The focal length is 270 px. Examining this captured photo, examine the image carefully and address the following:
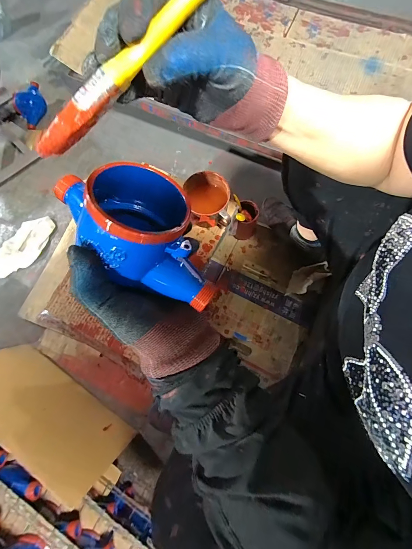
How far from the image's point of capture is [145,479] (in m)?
0.72

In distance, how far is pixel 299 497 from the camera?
210mm

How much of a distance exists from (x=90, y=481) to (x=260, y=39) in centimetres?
134.8

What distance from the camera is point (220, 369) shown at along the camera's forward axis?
0.23 metres

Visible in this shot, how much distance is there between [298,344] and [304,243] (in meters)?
0.27

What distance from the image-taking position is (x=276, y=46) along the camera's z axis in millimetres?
887

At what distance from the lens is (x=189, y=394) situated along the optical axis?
0.746 feet

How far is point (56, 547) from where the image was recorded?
17.07 inches

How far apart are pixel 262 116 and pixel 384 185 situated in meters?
0.21

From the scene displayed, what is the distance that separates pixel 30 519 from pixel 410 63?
146.5cm

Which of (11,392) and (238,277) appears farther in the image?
(238,277)

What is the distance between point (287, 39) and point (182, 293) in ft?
3.70

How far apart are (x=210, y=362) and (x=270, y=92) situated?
0.23 meters

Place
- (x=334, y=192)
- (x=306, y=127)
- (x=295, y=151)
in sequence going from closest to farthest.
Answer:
(x=306, y=127) → (x=295, y=151) → (x=334, y=192)

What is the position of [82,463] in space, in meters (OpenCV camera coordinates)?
(-0.241, 0.369, 0.581)

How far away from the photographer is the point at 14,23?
113.0 cm

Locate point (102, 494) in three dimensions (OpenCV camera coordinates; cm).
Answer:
(-21.0, 45.1, 61.4)

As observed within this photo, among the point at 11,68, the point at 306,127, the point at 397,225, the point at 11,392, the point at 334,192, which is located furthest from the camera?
the point at 11,68

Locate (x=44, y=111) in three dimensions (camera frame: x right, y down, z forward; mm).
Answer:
(-591, -604, 978)

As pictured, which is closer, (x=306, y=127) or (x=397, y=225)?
(x=397, y=225)

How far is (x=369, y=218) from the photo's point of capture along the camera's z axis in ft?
1.26

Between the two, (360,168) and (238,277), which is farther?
(238,277)

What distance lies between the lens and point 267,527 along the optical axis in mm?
206
